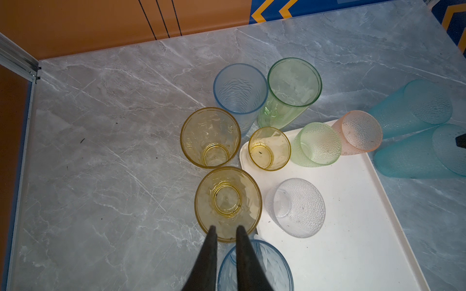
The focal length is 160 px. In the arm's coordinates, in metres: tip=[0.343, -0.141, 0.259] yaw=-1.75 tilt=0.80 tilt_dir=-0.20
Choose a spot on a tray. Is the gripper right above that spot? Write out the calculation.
Tray: at (358, 255)
Going straight down, the gripper lands at: (223, 212)
Error right in the picture ≈ 0.254 m
Error up in the picture ≈ -0.073 m
Picture right, in the arm's axes = (cos(yaw), sin(yaw)) = (cos(-1.75), sin(-1.75)) = (-0.178, -0.984)
Picture up, in the arm's axes = (-sin(yaw), cos(yaw)) = (0.984, -0.178)
Move = error right * picture right + error up * picture up = 0.254 * (-0.178, -0.984) + (-0.073) * (0.984, -0.178) = (-0.117, -0.237) m
New position = tip + move = (0.343, -0.141) + (-0.117, -0.237) = (0.226, -0.378) m
Distance to move = sqrt((-0.117)^2 + (-0.237)^2) = 0.264 m
Lined up (within 0.02 m)? 0.264 >= 0.02, so no
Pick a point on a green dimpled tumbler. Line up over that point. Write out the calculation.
Green dimpled tumbler: at (304, 90)
Going straight down, the gripper lands at: (223, 212)
Error right in the picture ≈ 0.136 m
Error up in the picture ≈ 0.182 m
Picture right, in the arm's axes = (cos(yaw), sin(yaw)) = (cos(-1.75), sin(-1.75)) = (-0.178, -0.984)
Picture up, in the arm's axes = (-sin(yaw), cos(yaw)) = (0.984, -0.178)
Move = error right * picture right + error up * picture up = 0.136 * (-0.178, -0.984) + 0.182 * (0.984, -0.178) = (0.155, -0.166) m
New position = tip + move = (0.343, -0.141) + (0.155, -0.166) = (0.498, -0.307) m
Distance to move = sqrt(0.155^2 + (-0.166)^2) = 0.227 m
Already lined up (within 0.02 m)? 0.227 >= 0.02, so no
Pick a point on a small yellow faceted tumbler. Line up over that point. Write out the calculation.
Small yellow faceted tumbler: at (269, 142)
Going straight down, the gripper lands at: (223, 212)
Error right in the picture ≈ 0.097 m
Error up in the picture ≈ 0.127 m
Picture right, in the arm's axes = (cos(yaw), sin(yaw)) = (cos(-1.75), sin(-1.75)) = (-0.178, -0.984)
Picture up, in the arm's axes = (-sin(yaw), cos(yaw)) = (0.984, -0.178)
Move = error right * picture right + error up * picture up = 0.097 * (-0.178, -0.984) + 0.127 * (0.984, -0.178) = (0.108, -0.118) m
New position = tip + move = (0.343, -0.141) + (0.108, -0.118) = (0.451, -0.259) m
Distance to move = sqrt(0.108^2 + (-0.118)^2) = 0.160 m
Already lined up (within 0.02 m)? 0.160 >= 0.02, so no
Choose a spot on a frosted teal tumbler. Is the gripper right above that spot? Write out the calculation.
Frosted teal tumbler: at (421, 161)
Going straight down, the gripper lands at: (223, 212)
Error right in the picture ≈ 0.329 m
Error up in the picture ≈ 0.075 m
Picture right, in the arm's axes = (cos(yaw), sin(yaw)) = (cos(-1.75), sin(-1.75)) = (-0.178, -0.984)
Picture up, in the arm's axes = (-sin(yaw), cos(yaw)) = (0.984, -0.178)
Move = error right * picture right + error up * picture up = 0.329 * (-0.178, -0.984) + 0.075 * (0.984, -0.178) = (0.015, -0.337) m
New position = tip + move = (0.343, -0.141) + (0.015, -0.337) = (0.358, -0.478) m
Distance to move = sqrt(0.015^2 + (-0.337)^2) = 0.337 m
Lined up (within 0.02 m)? 0.337 >= 0.02, so no
